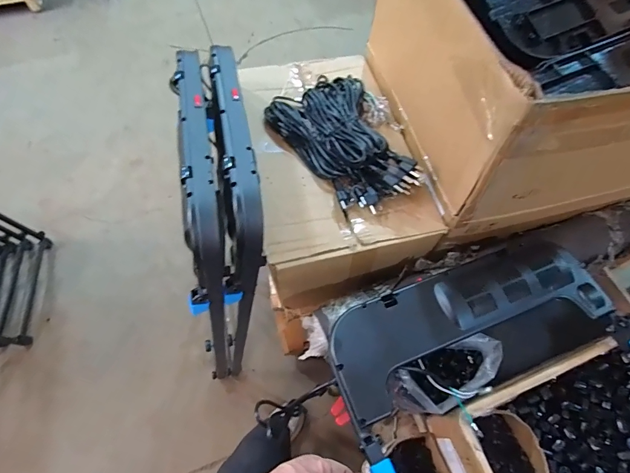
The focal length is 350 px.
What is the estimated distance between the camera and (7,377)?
1.40 metres

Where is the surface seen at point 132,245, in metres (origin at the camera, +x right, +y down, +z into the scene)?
(-0.867, 0.044, 1.674)

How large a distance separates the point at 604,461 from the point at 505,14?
811mm

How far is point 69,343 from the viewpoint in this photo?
144.6 centimetres

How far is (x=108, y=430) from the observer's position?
1.28 meters

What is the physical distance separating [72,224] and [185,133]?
1.46 meters

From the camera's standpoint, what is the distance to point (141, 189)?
6.128 ft

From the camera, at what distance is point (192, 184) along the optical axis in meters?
0.53

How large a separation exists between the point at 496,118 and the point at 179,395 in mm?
1413

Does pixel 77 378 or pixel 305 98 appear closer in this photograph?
pixel 305 98

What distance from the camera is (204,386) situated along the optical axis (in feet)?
4.59

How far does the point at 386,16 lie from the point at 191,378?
1.37 meters

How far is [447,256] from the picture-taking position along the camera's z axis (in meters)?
0.69

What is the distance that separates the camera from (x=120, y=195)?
1812 mm

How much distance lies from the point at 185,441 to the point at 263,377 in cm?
36.2

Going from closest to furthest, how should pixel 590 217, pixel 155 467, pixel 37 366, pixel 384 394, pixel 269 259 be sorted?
pixel 384 394 < pixel 269 259 < pixel 590 217 < pixel 155 467 < pixel 37 366

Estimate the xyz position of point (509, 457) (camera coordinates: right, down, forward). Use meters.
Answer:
(0.358, 0.407, 0.649)

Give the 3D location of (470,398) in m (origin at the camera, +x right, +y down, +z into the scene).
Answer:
(0.264, 0.276, 0.600)

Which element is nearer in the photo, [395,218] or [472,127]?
[472,127]

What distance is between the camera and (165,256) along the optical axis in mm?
1565

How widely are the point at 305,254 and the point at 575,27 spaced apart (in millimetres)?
584

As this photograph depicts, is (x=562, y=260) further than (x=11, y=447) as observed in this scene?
No

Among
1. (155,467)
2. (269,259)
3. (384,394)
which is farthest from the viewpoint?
(155,467)
